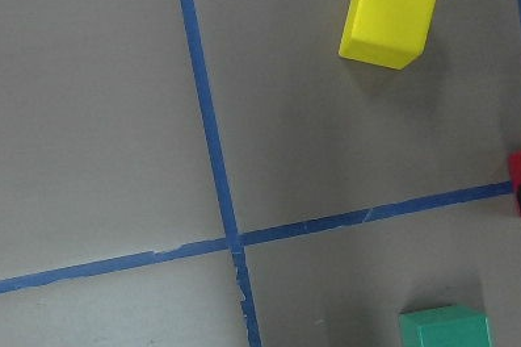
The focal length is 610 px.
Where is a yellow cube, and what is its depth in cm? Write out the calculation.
Pixel: (393, 1)
Endpoints: (350, 8), (428, 27)
Size in pixels = √((428 − 350)² + (27 − 8)²) = 80 px
Actual size ≈ 5.2 cm
Depth = focal length × actual size ÷ size in pixels = 610 × 5.2 ÷ 80 = 39.6 cm
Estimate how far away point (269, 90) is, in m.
0.455
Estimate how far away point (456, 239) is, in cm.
46.3
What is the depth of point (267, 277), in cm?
46.9
